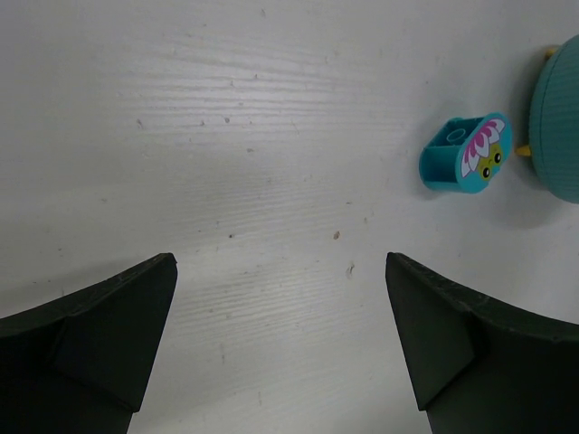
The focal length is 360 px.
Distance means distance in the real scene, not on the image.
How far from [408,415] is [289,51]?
0.29 meters

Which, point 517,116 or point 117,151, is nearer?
point 117,151

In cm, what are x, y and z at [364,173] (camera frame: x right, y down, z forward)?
(4.7, -3.2, 23.3)

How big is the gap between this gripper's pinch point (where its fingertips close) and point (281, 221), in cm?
6.3

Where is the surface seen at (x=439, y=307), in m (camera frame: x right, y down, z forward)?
(0.040, 0.024, 0.097)

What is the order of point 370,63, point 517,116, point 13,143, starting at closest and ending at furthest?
point 13,143, point 370,63, point 517,116

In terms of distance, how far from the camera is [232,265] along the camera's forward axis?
0.658 ft

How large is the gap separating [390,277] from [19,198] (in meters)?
0.16

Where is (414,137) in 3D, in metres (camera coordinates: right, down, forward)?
(0.086, -0.059, 0.249)

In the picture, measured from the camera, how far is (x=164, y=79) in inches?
6.75

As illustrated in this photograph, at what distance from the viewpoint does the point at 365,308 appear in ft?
0.82

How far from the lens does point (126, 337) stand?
108 mm

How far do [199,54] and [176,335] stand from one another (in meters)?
0.15

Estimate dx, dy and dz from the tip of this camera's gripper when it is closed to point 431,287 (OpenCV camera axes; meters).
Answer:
(0.046, 0.003, -0.047)

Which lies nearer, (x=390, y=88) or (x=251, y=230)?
(x=251, y=230)

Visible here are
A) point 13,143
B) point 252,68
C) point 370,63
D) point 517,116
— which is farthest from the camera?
point 517,116

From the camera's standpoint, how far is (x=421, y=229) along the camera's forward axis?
0.865ft

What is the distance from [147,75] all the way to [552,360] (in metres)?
0.18

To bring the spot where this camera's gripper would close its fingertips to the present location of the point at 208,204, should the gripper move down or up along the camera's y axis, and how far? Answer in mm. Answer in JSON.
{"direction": "up", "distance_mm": 25}

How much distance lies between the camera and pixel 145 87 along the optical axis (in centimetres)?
16.8

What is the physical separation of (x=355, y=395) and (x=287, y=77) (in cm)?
22.2

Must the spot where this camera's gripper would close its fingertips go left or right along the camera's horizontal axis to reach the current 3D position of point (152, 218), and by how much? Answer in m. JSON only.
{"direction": "left", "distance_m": 0.064}

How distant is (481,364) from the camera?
0.248 ft

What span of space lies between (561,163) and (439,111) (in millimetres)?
106

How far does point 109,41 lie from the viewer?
15.9 cm

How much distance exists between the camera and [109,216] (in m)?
0.17

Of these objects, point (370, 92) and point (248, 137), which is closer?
point (248, 137)
